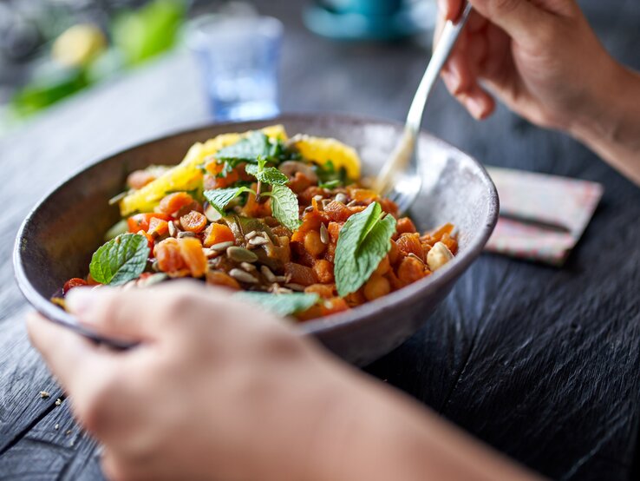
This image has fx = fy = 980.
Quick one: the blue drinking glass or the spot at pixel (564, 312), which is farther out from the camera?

the blue drinking glass

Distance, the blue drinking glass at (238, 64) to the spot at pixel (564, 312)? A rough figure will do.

approximately 15 in

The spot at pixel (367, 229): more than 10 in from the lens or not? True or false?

true

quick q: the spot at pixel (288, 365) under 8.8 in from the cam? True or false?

false

